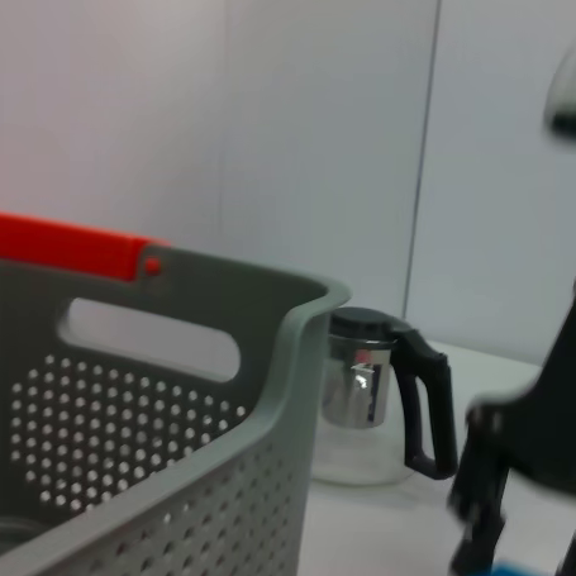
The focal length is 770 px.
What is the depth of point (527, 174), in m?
0.921
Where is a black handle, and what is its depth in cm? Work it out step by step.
Position in the image: (414, 360)
Edge pixels: (416, 331), (436, 479)
Apparent span = sqrt((436 - 416)^2 + (479 - 331)^2) = 149 px
True span: about 10.8 cm
Distance = focal length * true span / apparent span = 770 * 10.8 / 149 = 55.8 cm
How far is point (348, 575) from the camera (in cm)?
46.8
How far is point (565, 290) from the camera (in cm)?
93.4
